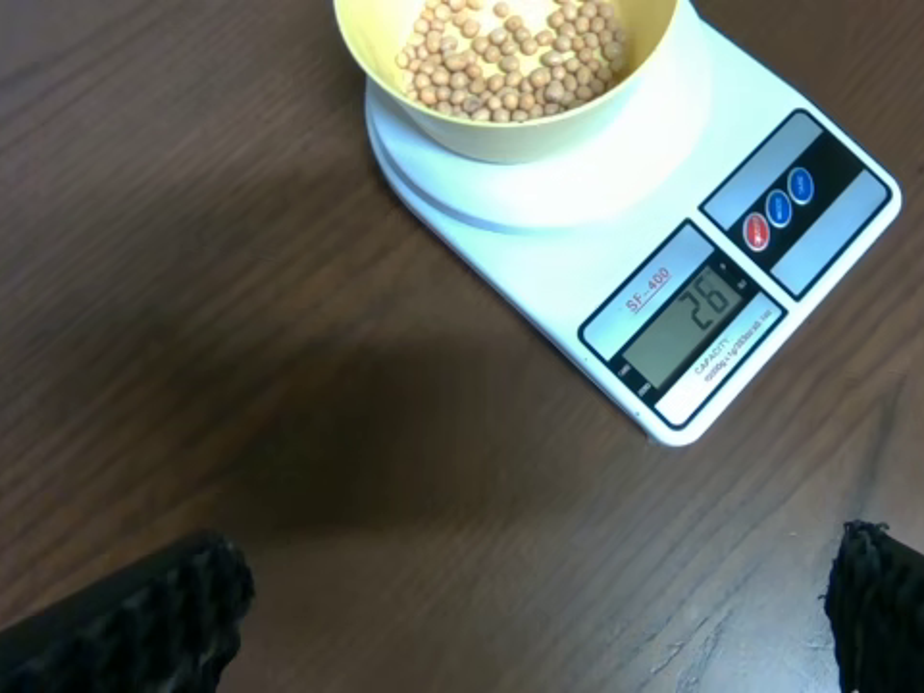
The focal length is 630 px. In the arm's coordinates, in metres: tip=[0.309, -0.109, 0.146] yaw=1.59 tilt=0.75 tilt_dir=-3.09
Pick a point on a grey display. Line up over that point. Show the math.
Grey display: at (703, 318)
Where the gripper would land: (547, 549)
Gap right in the image: about 0.061 m
Gap up in the image: about 0.088 m
Image right, in the arm's axes = (cos(yaw), sin(yaw)) = (cos(1.59), sin(1.59)) = (-0.019, 1.000)
Image up, in the arm's axes = (-sin(yaw), cos(yaw)) = (-1.000, -0.019)
Move = gap right * image right + gap up * image up = 0.061 * (-0.019, 1.000) + 0.088 * (-1.000, -0.019) = (-0.089, 0.059) m
Goal = tip + move = (0.309, -0.109) + (-0.089, 0.059) = (0.220, -0.050) m
Distance to move = sqrt((-0.089)^2 + 0.059^2) = 0.107 m
Already lined up (within 0.02 m)? 0.107 >= 0.02, so no
